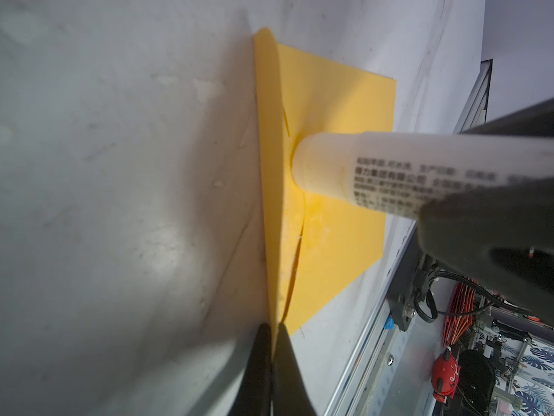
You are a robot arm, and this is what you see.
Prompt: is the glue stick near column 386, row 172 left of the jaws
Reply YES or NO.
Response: NO

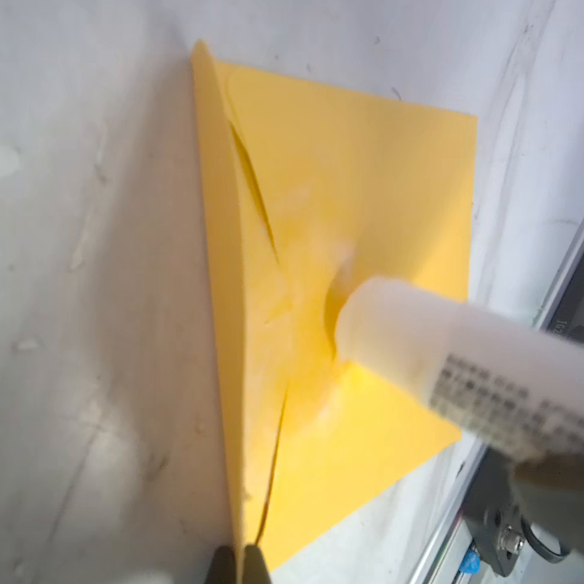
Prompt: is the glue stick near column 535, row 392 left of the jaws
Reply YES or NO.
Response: NO

